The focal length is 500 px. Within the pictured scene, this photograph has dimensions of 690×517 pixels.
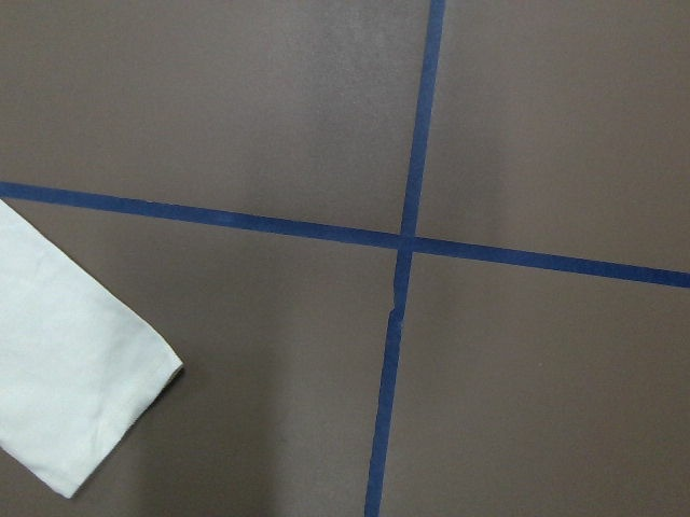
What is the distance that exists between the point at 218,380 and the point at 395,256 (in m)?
0.14

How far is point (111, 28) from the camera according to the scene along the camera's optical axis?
326 mm

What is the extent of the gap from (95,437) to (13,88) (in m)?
0.23

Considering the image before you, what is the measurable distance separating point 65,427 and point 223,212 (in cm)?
17.0

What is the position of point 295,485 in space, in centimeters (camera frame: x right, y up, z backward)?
(-3.3, -14.8, -32.3)

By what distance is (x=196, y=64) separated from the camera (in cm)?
32.7

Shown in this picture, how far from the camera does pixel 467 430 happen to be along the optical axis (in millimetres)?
327

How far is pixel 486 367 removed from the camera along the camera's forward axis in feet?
1.08

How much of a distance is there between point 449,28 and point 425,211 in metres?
0.12

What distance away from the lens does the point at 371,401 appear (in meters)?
0.33

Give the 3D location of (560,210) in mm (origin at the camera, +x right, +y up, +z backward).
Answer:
(142, 31, -332)

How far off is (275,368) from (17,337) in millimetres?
166

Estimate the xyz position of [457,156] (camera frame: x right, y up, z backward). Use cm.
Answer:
(7.4, 6.6, -33.0)

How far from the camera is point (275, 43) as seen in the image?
32.9 centimetres

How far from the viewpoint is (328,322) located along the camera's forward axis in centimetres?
32.6

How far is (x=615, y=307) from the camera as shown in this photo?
0.33 meters

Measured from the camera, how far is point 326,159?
32.8 cm

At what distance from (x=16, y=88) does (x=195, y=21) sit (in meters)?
0.12
